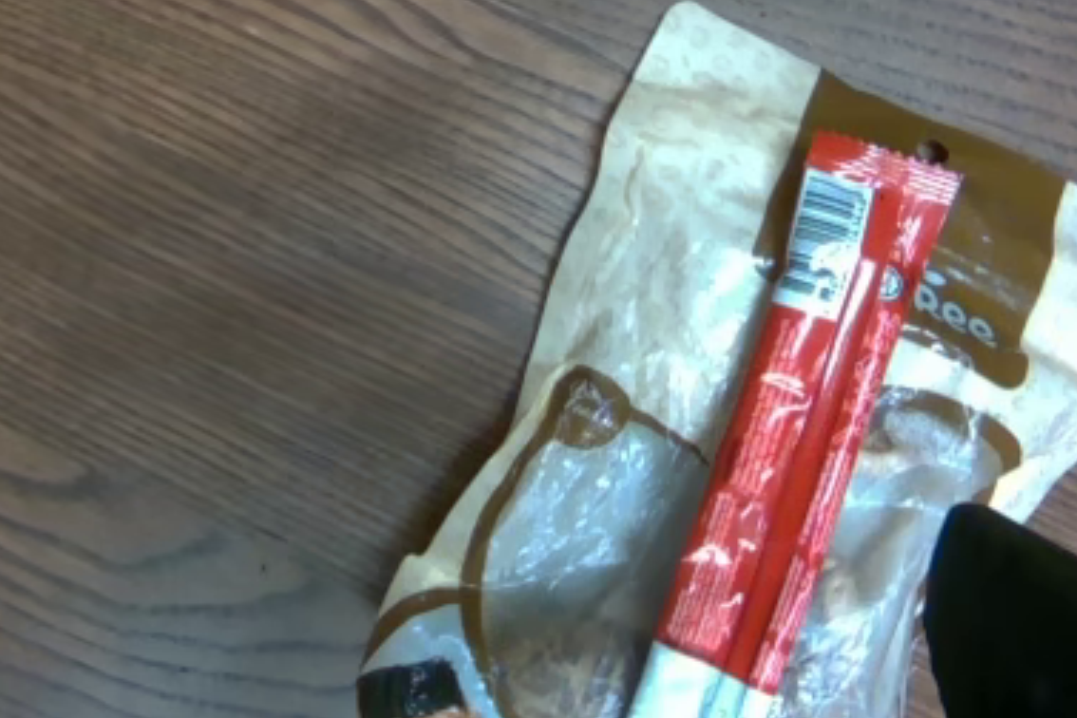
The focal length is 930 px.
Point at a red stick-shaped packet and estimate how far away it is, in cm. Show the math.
Location: (876, 198)
Edges: (729, 435), (850, 476)
Size in the image = √((850 − 729)² + (476 − 435)²) = 128 px
True size ≈ 2.7 cm
Depth = focal length × true size / size in the image = 930 × 2.7 / 128 = 19.6 cm
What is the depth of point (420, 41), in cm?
25.5
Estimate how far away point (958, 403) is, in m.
0.215
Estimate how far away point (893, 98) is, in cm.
24.8
